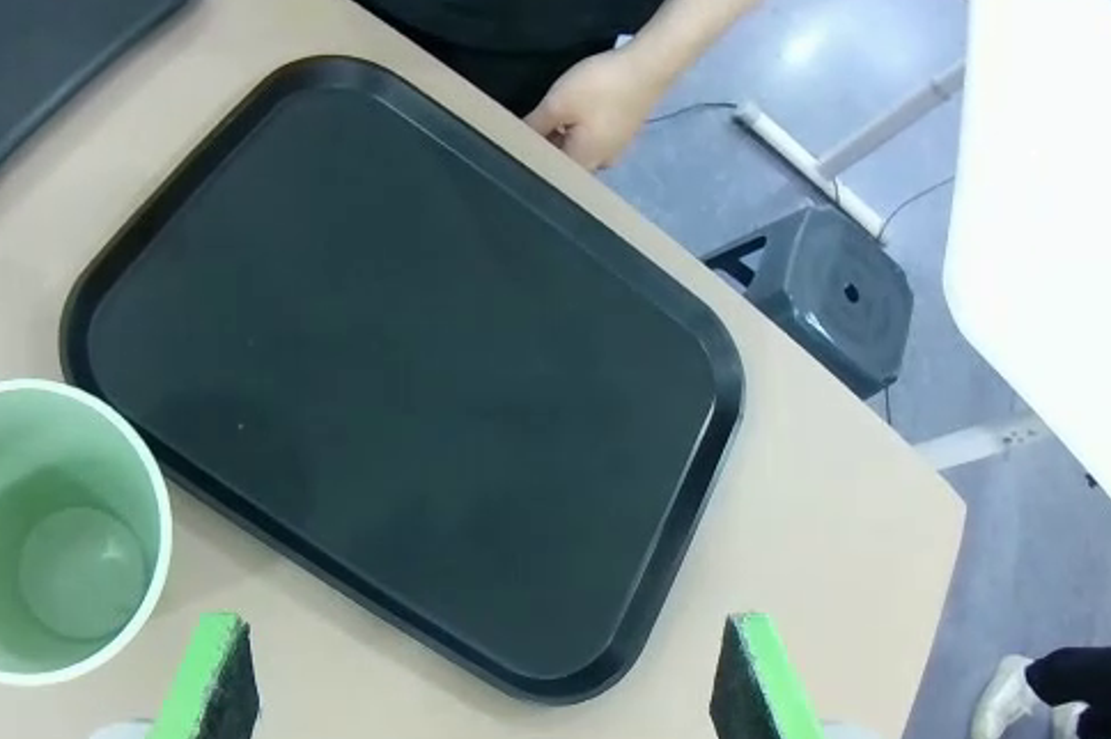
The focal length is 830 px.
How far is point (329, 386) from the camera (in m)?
0.414
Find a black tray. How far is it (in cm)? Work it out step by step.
Pixel: (363, 331)
Endpoints: (158, 190), (682, 550)
Size in pixels = sqrt((682 - 158)^2 + (550 - 190)^2) = 636 px
Actual size: about 34.5 cm
Distance from the camera = focal length * actual size / size in pixels = 830 * 34.5 / 636 = 45.0 cm
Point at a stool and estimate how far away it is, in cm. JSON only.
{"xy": [827, 285], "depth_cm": 123.1}
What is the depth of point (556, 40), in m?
0.543
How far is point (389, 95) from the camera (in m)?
0.466
